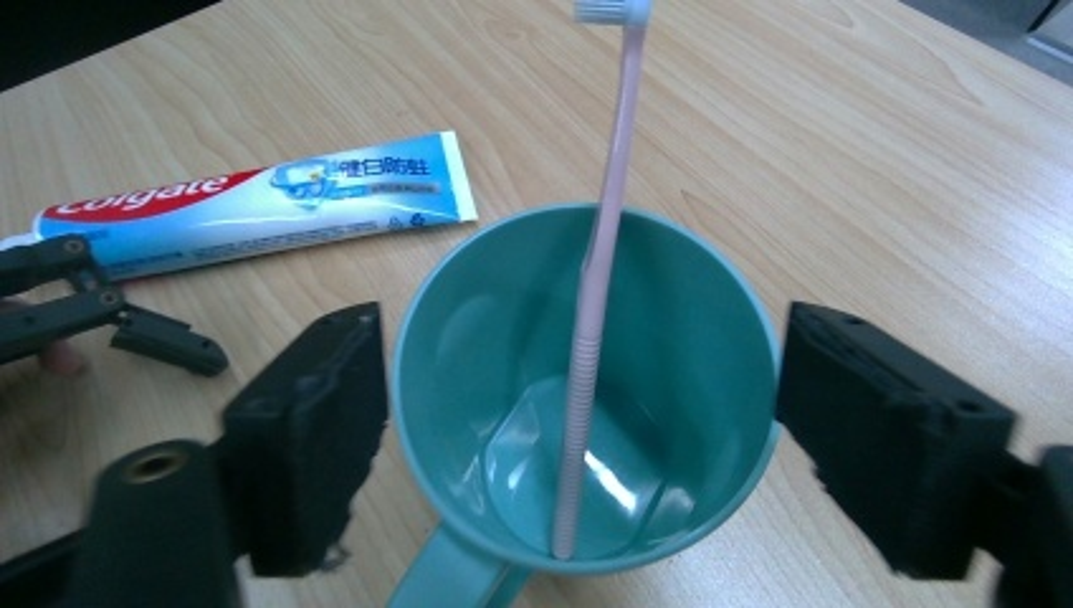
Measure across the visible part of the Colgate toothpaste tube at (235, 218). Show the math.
Actual span: about 3.7 cm
Opposite edges: (229, 176), (242, 255)
Apparent span = sqrt((242 - 229)^2 + (255 - 176)^2) = 80 px
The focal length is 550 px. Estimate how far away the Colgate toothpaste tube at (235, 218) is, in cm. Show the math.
Depth = focal length * actual span / apparent span = 550 * 3.7 / 80 = 25.4 cm
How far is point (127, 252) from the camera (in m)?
0.24
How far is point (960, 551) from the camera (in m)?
0.07
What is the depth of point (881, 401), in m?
0.07
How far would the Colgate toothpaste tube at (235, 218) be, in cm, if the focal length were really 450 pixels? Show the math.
Depth = focal length * actual span / apparent span = 450 * 3.7 / 80 = 20.8 cm
